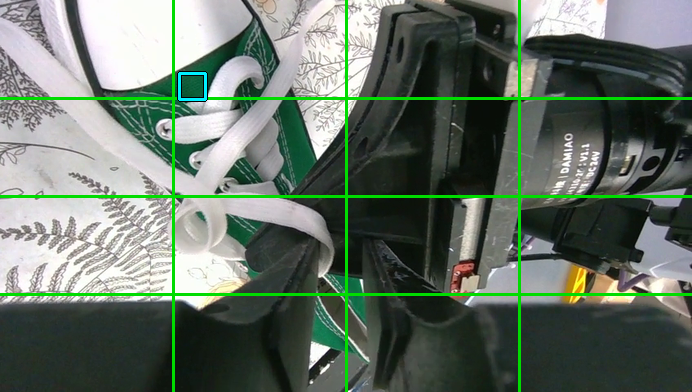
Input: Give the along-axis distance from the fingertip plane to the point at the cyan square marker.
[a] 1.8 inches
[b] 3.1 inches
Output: a
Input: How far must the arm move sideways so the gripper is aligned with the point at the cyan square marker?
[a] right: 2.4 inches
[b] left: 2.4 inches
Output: b
